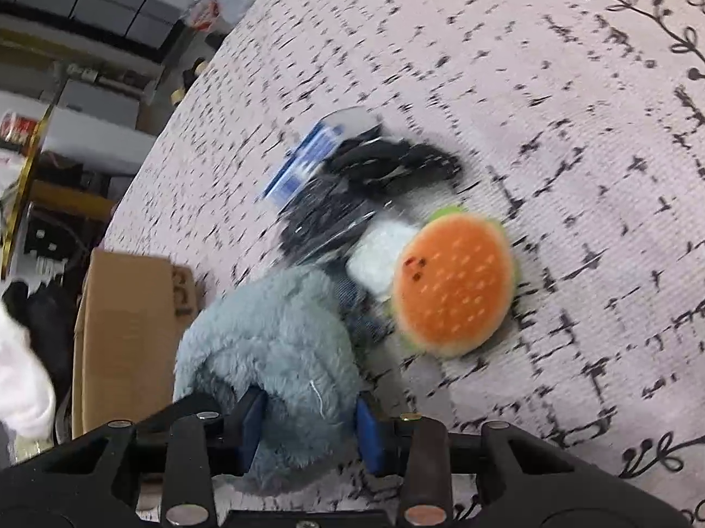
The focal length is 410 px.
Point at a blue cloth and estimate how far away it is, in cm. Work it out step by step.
Position in the image: (275, 333)
Opposite edges: (227, 294), (322, 458)
Apparent size = √((322 - 227)² + (458 - 294)²) = 190 px
Physical size ≈ 7.2 cm
Distance from the camera = focal length × physical size / apparent size = 410 × 7.2 / 190 = 15.5 cm
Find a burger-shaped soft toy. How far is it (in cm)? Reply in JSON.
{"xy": [454, 284], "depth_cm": 14.4}
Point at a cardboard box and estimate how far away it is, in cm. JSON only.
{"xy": [137, 309], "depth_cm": 30.1}
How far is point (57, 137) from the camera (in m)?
1.452
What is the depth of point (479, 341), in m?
0.147
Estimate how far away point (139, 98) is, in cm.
275.4
